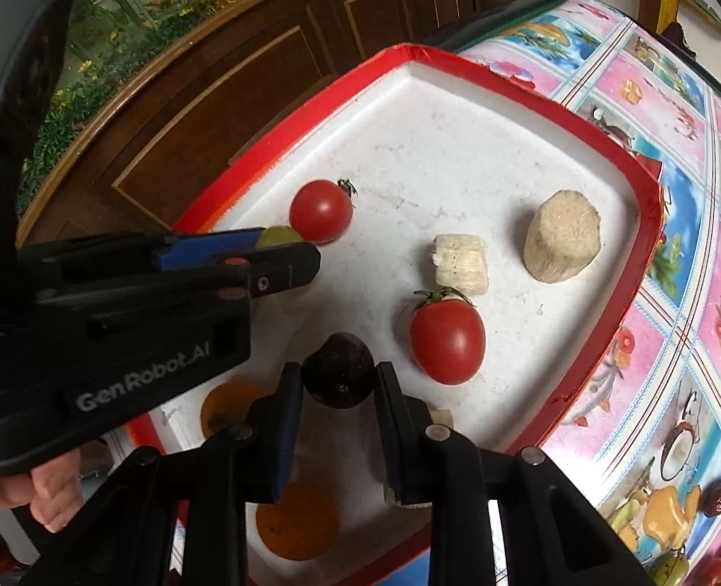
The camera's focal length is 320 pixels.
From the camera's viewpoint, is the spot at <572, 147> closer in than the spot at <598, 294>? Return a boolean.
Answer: false
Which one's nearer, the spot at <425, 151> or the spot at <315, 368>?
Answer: the spot at <315, 368>
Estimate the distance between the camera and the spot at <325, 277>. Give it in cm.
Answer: 15.9 cm
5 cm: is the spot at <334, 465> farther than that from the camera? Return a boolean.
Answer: true
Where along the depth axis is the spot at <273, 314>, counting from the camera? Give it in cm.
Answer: 15.8 cm
